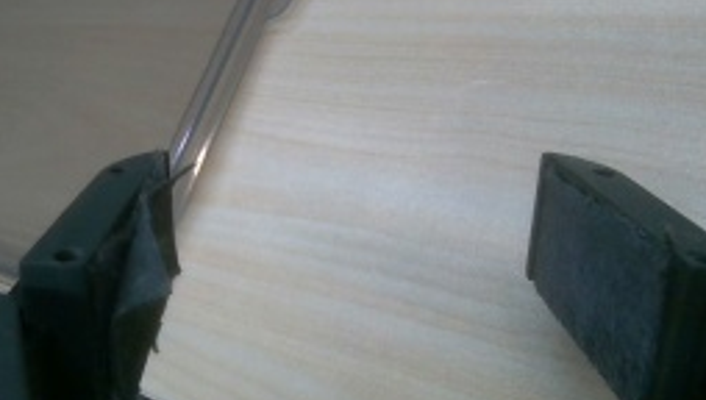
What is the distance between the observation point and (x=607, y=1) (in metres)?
0.149

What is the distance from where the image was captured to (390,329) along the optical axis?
0.138 meters

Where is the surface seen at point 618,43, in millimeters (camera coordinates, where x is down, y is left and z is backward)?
(-37, -62, -145)

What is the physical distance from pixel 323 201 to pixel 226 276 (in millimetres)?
32

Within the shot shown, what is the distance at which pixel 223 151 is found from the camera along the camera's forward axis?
17.6cm

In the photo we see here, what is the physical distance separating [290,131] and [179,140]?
0.123 ft

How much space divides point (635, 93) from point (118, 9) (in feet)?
0.591

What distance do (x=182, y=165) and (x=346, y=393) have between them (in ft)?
0.275

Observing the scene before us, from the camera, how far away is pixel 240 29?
7.58 inches

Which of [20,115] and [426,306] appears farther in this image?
[20,115]

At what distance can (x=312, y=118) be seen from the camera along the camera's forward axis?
0.553 feet

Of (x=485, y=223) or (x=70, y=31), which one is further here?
(x=70, y=31)

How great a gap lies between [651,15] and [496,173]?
52 millimetres

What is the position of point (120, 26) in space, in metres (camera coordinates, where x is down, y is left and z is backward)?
(-0.065, 0.088, -0.216)

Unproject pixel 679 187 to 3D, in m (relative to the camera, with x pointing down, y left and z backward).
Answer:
(-0.003, -0.067, -0.131)

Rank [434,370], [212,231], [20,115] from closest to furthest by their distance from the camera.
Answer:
[434,370], [212,231], [20,115]

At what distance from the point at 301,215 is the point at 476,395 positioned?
6.0 cm

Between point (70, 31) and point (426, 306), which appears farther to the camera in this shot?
point (70, 31)

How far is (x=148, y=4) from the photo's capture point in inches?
8.45

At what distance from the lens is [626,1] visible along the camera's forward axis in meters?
0.147

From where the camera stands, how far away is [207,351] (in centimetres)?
15.2

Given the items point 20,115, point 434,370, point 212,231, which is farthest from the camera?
point 20,115

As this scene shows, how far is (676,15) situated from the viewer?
0.142 metres
